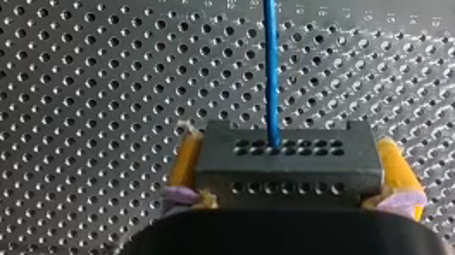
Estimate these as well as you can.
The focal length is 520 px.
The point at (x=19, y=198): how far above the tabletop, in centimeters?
It's 0.0 cm up.
